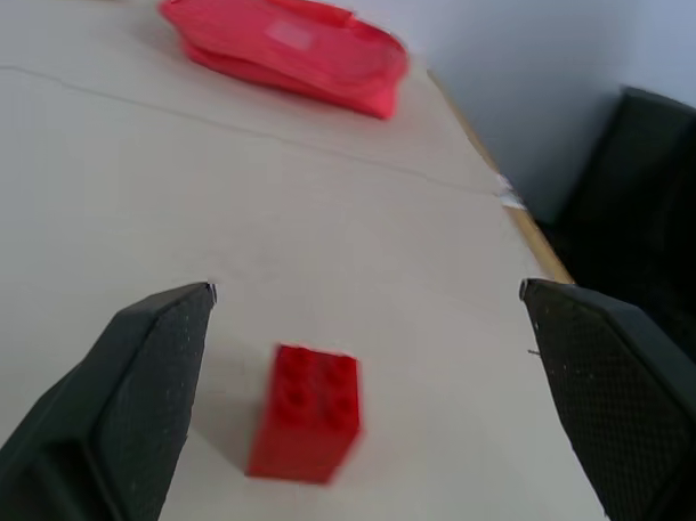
Is pixel <333, 106> farther from the camera than pixel <249, 275>, or is it the other way around?
pixel <333, 106>

Report the point-to-point distance between pixel <655, 328> and pixel <589, 153>. [m] Digits only.
0.940

From the camera, how far is pixel <589, 153>? [m] Digits only.
0.878

Please report the distance between the lens and pixel <640, 205>. [m] Digits only.
0.765

From the viewpoint of this shot, is pixel <655, 328> under 0.05 meters away?
nope

camera to pixel <119, 495> distance pls
[m] Digits only.
0.059

Distance of pixel <592, 349> from the lens? [m] Digits only.
0.074

